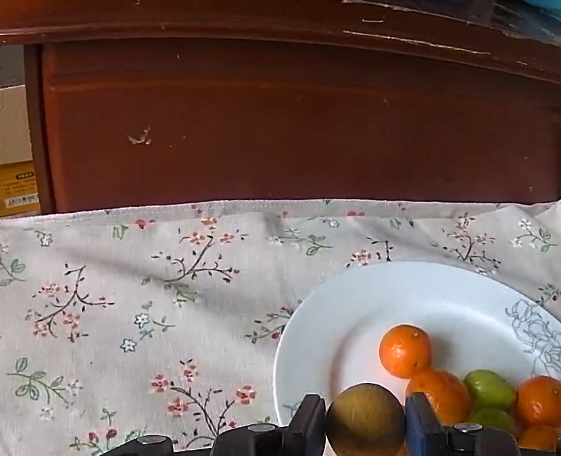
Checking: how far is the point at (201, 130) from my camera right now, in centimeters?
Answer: 31.1 centimeters.
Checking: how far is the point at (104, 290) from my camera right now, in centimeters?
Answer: 29.1 centimeters.
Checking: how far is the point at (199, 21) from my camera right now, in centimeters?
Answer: 25.2 centimeters.
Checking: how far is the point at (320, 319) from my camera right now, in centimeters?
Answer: 27.7 centimeters.
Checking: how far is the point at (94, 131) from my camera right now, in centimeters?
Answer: 29.4 centimeters.
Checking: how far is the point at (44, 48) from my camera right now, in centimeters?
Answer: 25.9 centimeters.
